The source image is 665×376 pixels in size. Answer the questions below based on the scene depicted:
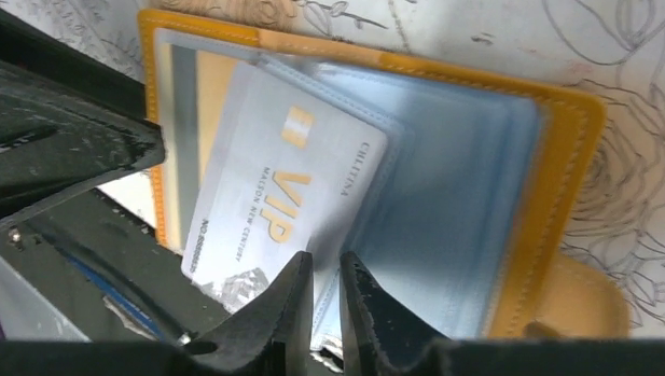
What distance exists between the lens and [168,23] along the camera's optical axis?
16.9 cm

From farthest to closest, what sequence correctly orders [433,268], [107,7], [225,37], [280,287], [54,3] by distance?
[54,3]
[107,7]
[225,37]
[433,268]
[280,287]

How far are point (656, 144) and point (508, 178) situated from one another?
32 millimetres

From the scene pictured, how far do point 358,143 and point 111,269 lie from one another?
0.20m

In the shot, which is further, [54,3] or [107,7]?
[54,3]

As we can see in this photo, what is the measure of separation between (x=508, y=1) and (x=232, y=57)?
0.287 feet

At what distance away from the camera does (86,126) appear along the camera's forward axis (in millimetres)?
151

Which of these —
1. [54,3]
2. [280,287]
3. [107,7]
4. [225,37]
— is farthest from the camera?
[54,3]

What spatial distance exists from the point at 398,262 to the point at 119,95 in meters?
0.12

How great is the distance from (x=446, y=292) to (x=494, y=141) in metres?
0.05

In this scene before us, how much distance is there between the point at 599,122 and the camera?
10.8cm

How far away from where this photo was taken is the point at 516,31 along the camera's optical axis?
4.47 inches

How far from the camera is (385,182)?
13.6cm

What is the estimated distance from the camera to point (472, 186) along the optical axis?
0.12 m

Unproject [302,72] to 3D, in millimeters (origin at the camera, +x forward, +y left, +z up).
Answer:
(144, 9, 35)

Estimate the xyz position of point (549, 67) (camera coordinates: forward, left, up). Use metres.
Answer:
(0.112, -0.052, 0.029)

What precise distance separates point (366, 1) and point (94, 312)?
0.26m

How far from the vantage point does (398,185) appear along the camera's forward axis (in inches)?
5.30

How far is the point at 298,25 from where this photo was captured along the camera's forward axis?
0.15 metres

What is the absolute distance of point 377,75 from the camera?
132 mm

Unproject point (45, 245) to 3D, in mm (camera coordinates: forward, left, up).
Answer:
(294, 184, -37)

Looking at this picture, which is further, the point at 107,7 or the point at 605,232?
the point at 107,7

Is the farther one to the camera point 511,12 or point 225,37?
point 225,37
